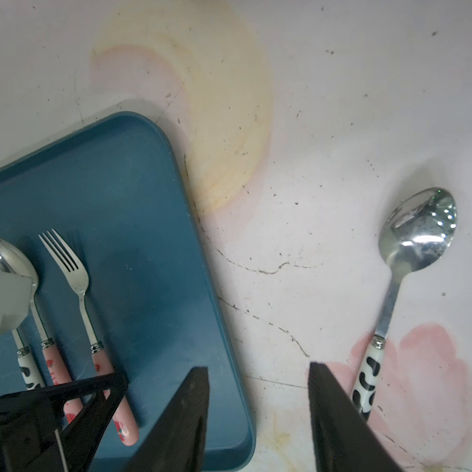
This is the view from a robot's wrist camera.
To place the cow-patterned fork located at column 26, row 368 at the cow-patterned spoon located at column 416, row 229, the robot would have to move it horizontally to the right in the image.
the cow-patterned fork located at column 26, row 368 is the destination; in depth from the camera, the cow-patterned spoon located at column 416, row 229 goes farther
the depth move for the pink-handled spoon located at column 10, row 255 to reach the cow-patterned spoon located at column 416, row 229, relative to the camera, is closer
In image coordinates, the gripper lies on the following side of the pink-handled spoon located at column 10, row 255: right.
Vertical direction in the photo, the cow-patterned spoon located at column 416, row 229 to the cow-patterned fork located at column 26, row 368: down.
